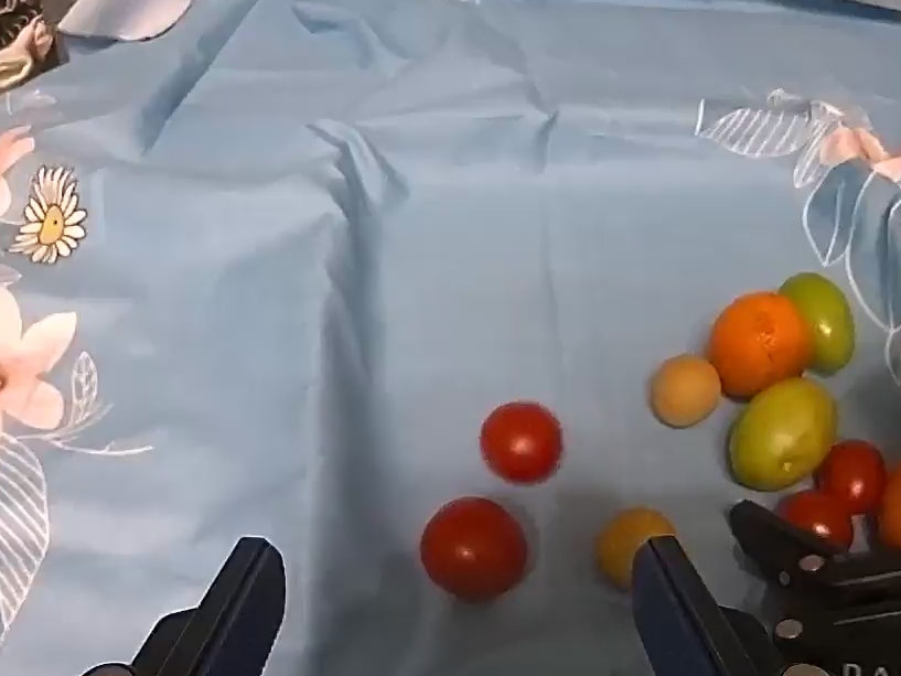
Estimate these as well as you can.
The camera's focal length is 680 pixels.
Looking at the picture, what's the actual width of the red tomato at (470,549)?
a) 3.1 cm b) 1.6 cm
a) 3.1 cm

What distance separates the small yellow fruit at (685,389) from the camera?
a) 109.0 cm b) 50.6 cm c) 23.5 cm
c) 23.5 cm

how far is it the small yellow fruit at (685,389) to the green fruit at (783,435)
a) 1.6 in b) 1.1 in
a) 1.6 in

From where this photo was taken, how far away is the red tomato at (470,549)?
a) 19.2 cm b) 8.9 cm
a) 19.2 cm

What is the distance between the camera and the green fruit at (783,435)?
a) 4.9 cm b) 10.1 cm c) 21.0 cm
c) 21.0 cm

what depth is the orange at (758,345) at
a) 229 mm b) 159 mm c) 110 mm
a) 229 mm

